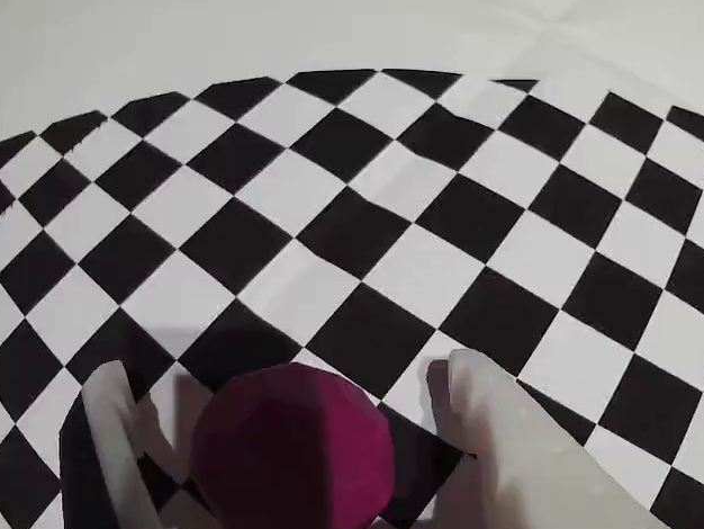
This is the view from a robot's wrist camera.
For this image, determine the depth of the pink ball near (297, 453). The depth is 86mm.
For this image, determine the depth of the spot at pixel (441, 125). The depth is 165mm.
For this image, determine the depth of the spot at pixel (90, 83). The depth is 187mm.
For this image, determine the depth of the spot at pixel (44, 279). The depth is 140mm.
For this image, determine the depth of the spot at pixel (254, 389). The depth is 92mm.
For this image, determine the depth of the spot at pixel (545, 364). The depth is 124mm.
